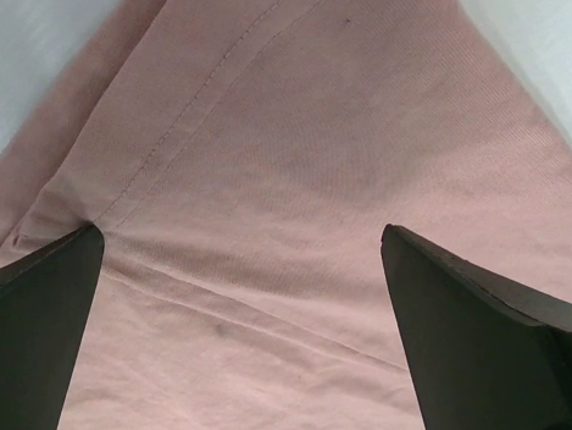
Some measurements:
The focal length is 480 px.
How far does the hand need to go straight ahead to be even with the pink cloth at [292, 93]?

20 mm.

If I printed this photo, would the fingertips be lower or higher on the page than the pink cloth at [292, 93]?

Lower.

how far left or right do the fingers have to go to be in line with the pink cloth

17 mm right.

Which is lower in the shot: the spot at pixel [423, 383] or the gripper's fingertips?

The spot at pixel [423, 383].

